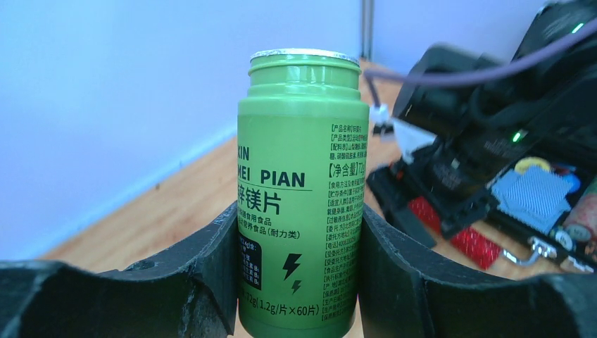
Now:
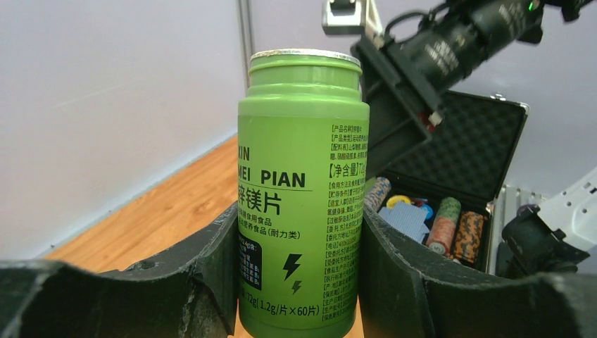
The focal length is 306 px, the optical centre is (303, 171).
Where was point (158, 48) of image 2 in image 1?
out of view
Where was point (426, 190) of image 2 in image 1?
[577, 156]
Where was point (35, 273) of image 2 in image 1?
on the gripper
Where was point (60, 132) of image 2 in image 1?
[184, 61]
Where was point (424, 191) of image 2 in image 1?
[572, 157]
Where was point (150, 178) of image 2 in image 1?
hidden
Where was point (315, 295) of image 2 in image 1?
moved
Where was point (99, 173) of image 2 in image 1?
[216, 102]
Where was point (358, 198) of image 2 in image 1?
moved
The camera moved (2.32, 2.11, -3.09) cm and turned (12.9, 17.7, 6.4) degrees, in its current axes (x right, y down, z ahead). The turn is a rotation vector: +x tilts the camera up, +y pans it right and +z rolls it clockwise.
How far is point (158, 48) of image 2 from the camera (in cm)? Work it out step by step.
In image 1: out of view, so can't triangulate
Depth by eye ≈ 66.7 cm
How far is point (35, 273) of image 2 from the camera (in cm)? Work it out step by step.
In image 1: it moves with the camera, so can't triangulate
Depth by eye ≈ 3.4 cm
